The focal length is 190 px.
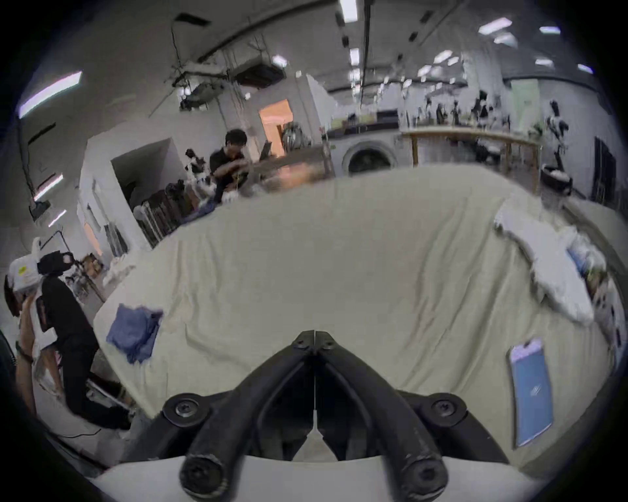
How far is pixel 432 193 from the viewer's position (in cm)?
53.6

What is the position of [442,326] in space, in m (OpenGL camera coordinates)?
(0.190, -0.111, -0.218)

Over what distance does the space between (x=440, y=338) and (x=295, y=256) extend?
359 millimetres

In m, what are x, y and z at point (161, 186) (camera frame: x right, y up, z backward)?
(-4.852, 2.060, -4.364)

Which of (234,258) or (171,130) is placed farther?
(171,130)

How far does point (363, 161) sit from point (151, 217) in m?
4.578

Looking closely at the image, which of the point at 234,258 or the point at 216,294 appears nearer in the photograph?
the point at 216,294

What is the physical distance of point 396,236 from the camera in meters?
0.414

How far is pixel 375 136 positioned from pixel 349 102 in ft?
24.113

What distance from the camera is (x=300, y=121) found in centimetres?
528.0

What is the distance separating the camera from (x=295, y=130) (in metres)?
1.518

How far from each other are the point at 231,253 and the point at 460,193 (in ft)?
2.637

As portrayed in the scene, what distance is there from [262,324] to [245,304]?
0.075 m

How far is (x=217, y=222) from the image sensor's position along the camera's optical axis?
2.921ft

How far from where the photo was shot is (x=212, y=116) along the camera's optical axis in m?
4.621

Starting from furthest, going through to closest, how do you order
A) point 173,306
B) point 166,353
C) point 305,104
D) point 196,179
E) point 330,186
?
point 305,104
point 196,179
point 330,186
point 173,306
point 166,353

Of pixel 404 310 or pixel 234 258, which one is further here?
pixel 234 258

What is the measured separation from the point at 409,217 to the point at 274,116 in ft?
22.568

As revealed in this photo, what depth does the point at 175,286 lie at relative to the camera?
0.495 metres

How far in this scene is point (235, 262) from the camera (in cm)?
51.3

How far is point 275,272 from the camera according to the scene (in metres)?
0.432

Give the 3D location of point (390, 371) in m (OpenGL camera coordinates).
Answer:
(0.101, -0.160, -0.200)

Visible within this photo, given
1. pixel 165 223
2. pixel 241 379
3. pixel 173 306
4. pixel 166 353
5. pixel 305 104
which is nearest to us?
pixel 241 379
